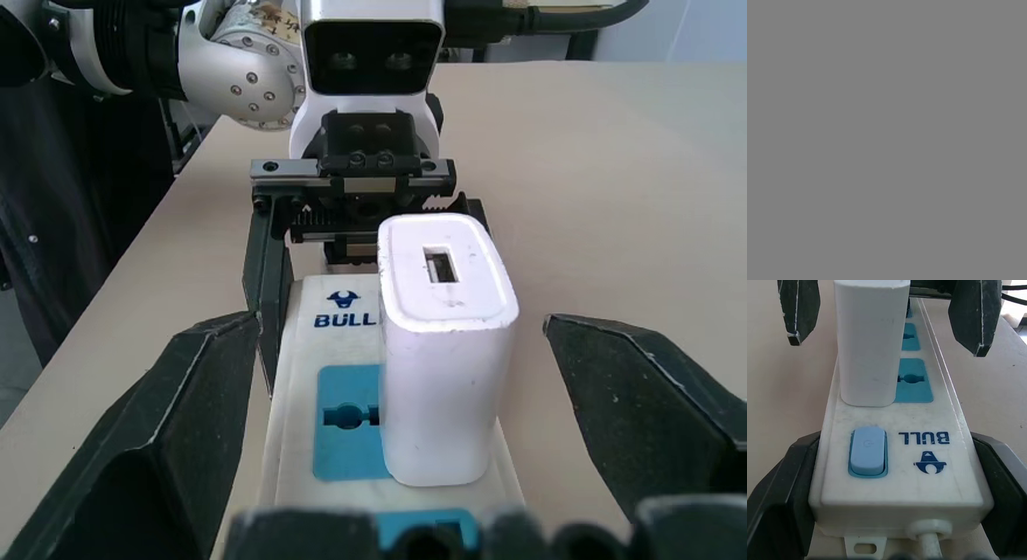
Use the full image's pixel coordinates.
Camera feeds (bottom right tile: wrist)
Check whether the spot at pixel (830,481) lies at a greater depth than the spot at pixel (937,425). No
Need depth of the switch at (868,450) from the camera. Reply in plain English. Depth: 7.8 centimeters.
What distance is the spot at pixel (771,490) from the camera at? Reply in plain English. Estimated at 6.0 centimeters.
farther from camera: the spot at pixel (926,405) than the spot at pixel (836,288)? Yes
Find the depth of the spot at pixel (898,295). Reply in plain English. Somewhere near 7.1 centimeters.
